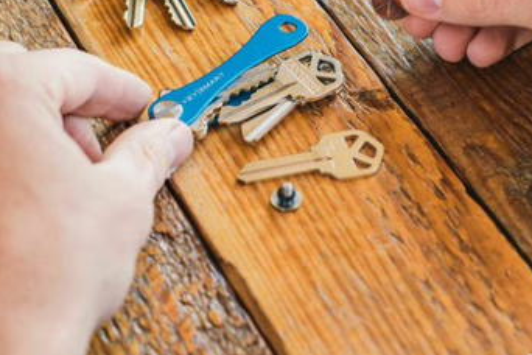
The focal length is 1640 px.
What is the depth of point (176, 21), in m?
0.642
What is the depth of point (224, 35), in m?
0.643
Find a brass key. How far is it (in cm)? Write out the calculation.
Location: (324, 159)
Edge pixels: (238, 175), (381, 150)
Size in pixels = sqrt((381 - 238)**2 + (175 - 150)**2) = 145 px
Physical size ~ 5.3 cm
Depth = focal length * physical size / size in pixels = 1640 * 5.3 / 145 = 59.9 cm
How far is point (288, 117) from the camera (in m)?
0.618
